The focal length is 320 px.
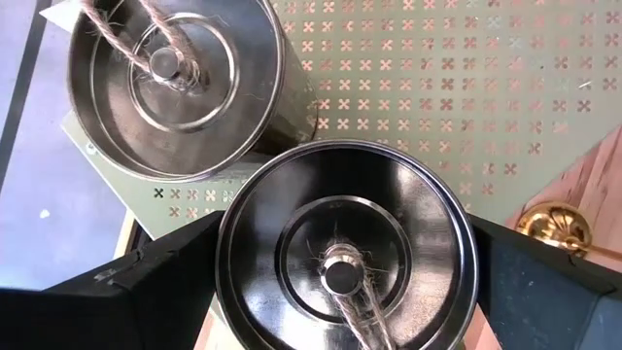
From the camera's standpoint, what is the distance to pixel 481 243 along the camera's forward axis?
0.090m

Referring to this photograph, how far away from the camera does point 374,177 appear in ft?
0.318

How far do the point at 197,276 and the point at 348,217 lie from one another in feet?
0.153

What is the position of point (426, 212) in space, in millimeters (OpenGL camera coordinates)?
(35, -11, -96)

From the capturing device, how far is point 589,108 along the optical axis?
160 mm

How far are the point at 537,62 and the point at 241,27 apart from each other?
156mm

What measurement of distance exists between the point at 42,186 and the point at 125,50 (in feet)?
5.243

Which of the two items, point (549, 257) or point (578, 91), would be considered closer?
point (549, 257)

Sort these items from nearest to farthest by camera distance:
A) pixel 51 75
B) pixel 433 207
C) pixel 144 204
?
pixel 433 207 < pixel 144 204 < pixel 51 75

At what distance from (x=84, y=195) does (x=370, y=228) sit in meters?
1.498

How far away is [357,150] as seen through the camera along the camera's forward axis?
96 millimetres

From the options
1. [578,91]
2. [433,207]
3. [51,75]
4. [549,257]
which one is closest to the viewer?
[549,257]

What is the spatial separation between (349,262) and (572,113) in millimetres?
156

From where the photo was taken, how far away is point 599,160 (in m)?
0.293

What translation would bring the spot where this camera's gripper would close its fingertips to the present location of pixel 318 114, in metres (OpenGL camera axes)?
(-0.007, 0.056, -0.072)

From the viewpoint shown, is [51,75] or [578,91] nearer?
[578,91]

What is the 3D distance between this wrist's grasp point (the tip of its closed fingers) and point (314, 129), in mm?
84

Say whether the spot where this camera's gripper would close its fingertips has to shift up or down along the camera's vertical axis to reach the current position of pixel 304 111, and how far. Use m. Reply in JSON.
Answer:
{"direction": "up", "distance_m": 0.049}

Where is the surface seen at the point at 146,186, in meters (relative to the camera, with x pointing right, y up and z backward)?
(-0.105, -0.005, -0.197)

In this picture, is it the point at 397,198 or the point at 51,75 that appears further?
the point at 51,75

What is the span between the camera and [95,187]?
125.3 centimetres

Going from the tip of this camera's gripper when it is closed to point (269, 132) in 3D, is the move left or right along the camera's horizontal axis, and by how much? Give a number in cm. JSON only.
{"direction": "left", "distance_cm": 2.5}

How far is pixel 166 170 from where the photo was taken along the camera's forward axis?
0.110 m

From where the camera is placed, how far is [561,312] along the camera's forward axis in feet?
0.211

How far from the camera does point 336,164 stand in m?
0.097

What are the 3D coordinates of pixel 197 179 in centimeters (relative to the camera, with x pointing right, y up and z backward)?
(-3.9, -0.1, -10.7)

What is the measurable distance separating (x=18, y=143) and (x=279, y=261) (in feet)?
5.742
